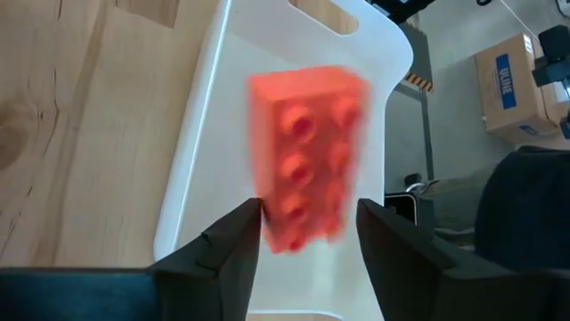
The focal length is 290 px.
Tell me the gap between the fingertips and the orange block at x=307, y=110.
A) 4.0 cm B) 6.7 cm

A

